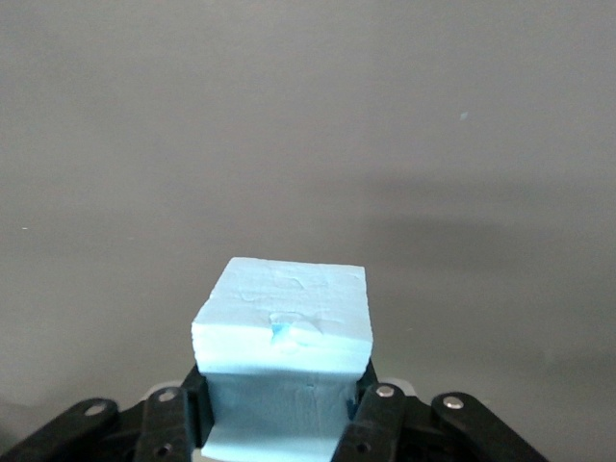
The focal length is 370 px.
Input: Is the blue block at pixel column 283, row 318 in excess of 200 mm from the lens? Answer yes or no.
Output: no
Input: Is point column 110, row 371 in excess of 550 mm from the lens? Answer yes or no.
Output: yes
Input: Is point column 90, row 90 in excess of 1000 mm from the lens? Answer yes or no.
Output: no
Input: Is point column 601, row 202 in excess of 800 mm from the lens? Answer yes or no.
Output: no
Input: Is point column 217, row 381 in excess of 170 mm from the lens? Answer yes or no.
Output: no
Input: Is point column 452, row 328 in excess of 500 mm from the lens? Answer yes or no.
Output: yes
